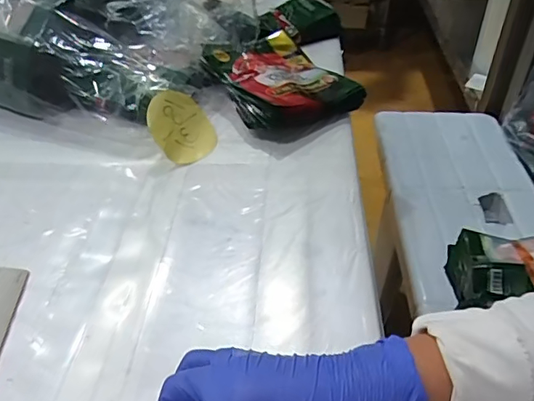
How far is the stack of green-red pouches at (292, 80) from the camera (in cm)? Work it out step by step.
Opposite edges: (203, 54), (365, 96)
Real size ≈ 23.2 cm
Apparent size = √((365 - 203)² + (96 - 54)²) = 167 px
Focal length ≈ 490 px
Distance = focal length · real size / apparent size = 490 · 23.2 / 167 = 68.1 cm
